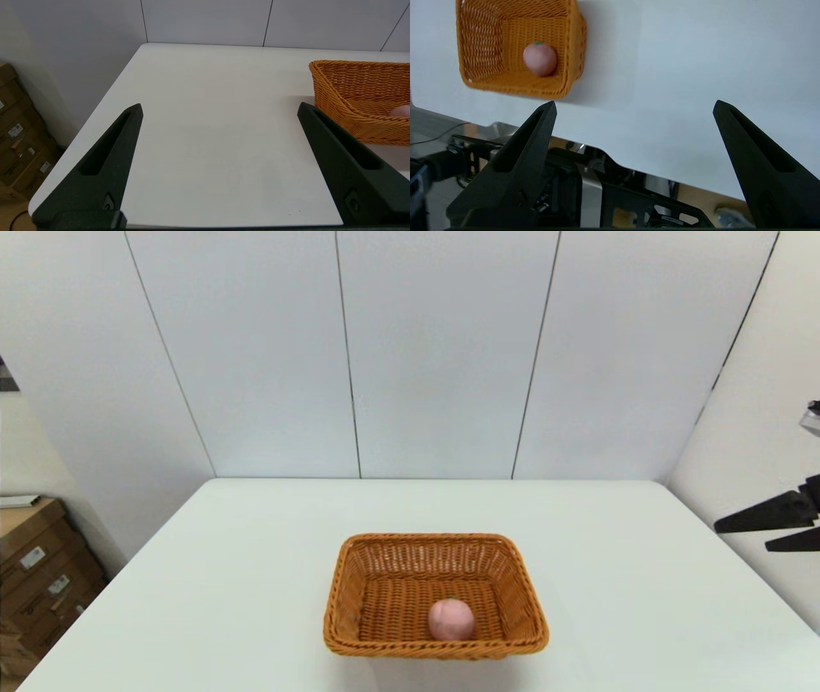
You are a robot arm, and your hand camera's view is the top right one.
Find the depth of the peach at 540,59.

The camera is 421 mm from the peach at 540,59.

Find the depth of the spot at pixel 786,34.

The camera is 305 mm from the spot at pixel 786,34.

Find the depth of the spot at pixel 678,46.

The camera is 366 mm from the spot at pixel 678,46.

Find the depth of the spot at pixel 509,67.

The camera is 509 mm from the spot at pixel 509,67.

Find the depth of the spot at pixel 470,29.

The camera is 446 mm from the spot at pixel 470,29.

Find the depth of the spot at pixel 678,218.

The camera is 379 mm from the spot at pixel 678,218.

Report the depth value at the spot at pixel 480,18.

Roughly 458 mm.

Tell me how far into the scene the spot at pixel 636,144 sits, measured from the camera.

412 mm, roughly.

